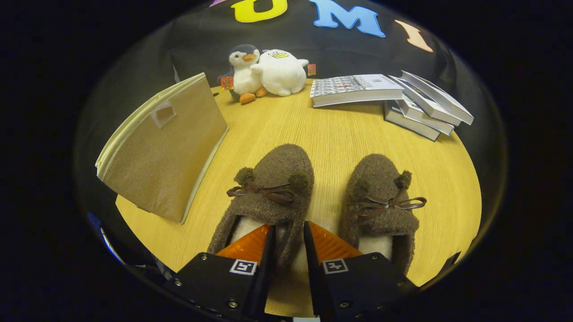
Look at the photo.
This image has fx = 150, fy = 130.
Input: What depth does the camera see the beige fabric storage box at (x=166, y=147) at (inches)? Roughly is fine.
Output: Around 6in
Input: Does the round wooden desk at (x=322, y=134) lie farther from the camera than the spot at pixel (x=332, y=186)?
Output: Yes
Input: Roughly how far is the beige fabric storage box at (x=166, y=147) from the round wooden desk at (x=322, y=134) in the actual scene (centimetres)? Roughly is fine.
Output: Around 28cm
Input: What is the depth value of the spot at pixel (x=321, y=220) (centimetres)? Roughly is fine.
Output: Around 19cm
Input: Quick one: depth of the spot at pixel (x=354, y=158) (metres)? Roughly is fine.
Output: Around 0.24m
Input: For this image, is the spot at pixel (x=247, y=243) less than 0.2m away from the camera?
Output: Yes
